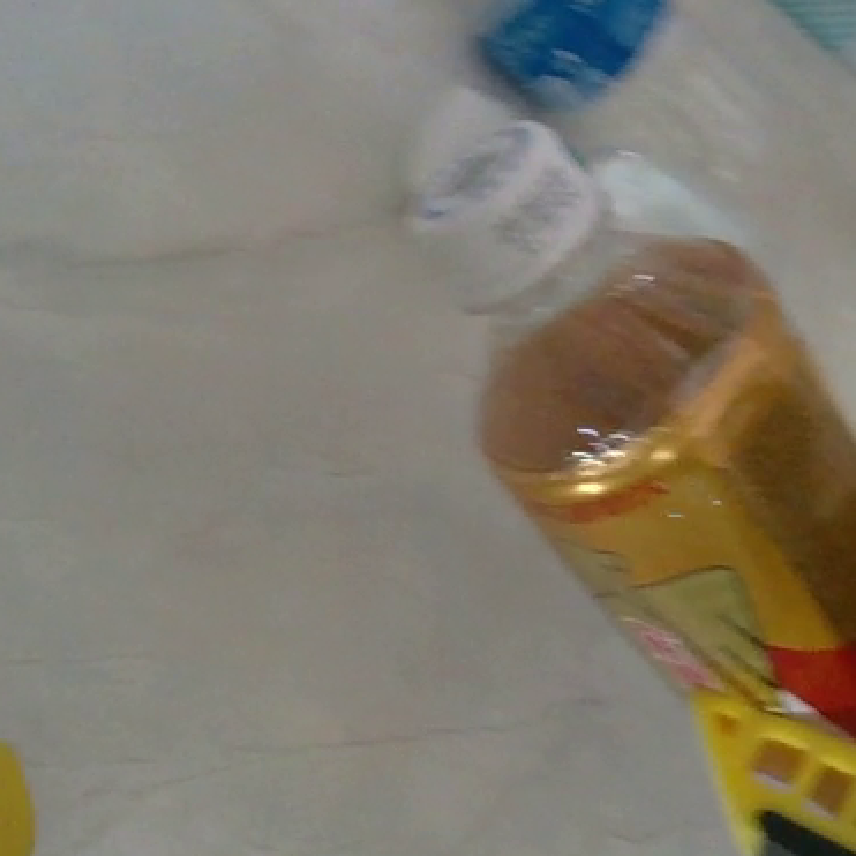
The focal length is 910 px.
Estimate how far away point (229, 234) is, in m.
0.276
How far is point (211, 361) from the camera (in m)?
0.263
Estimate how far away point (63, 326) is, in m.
0.239
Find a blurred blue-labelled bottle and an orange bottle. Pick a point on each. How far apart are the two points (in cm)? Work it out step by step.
Blurred blue-labelled bottle: at (573, 8), depth: about 32.5 cm
Orange bottle: at (695, 446), depth: about 15.4 cm
Offset in the image plane: about 15.8 cm
Depth offset = 32.5 - 15.4 = 17.1 cm
Total distance = sqrt(offset in the image plane^2 + depth offset^2) = sqrt(15.8^2 + 17.1^2) = 23.3 cm
